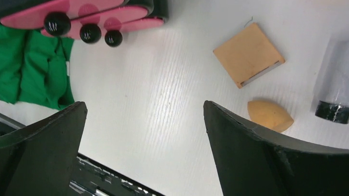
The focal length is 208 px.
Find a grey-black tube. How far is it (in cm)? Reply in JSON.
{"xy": [334, 85], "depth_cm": 23.1}
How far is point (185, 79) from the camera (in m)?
0.333
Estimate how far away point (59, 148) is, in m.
0.104
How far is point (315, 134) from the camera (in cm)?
26.2
